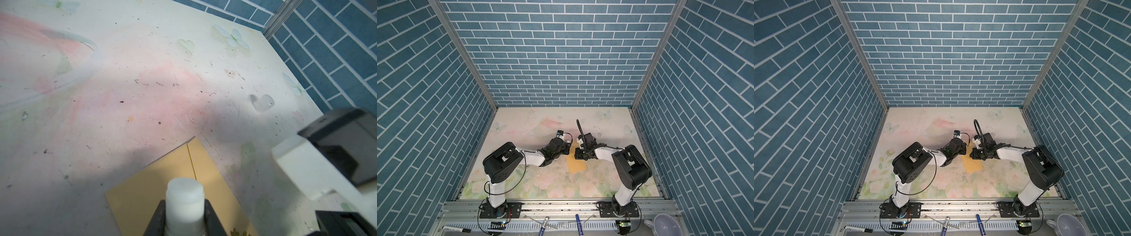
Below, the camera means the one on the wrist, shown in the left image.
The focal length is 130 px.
In this picture, how far from the camera is the white cylindrical glue stick near <185, 196>?
a) 14 cm b) 7 cm
b)
How much is the distance from the point at <93, 70> to the white cylindrical glue stick near <185, 196>?
a) 17 cm b) 34 cm c) 67 cm
a)
distance from camera to the point at <143, 182>?
a) 13 cm b) 53 cm c) 26 cm
a)
